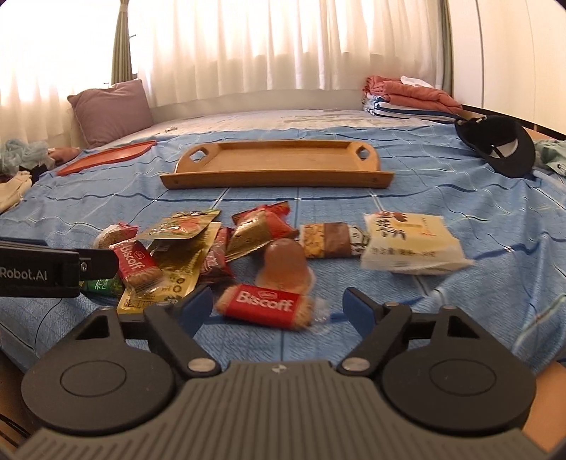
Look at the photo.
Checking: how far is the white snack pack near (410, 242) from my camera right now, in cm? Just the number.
18.9

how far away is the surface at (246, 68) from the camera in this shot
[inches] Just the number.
60.0

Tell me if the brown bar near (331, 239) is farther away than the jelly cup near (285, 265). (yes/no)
yes

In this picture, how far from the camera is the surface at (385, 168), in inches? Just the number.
18.3

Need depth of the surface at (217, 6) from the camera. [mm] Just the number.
1289

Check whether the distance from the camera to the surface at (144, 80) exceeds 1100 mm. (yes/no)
yes

